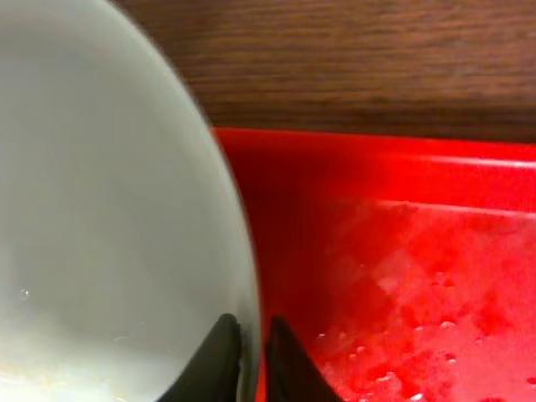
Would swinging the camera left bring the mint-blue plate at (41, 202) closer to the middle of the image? yes
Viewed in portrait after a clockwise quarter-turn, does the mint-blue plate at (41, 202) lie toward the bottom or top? top
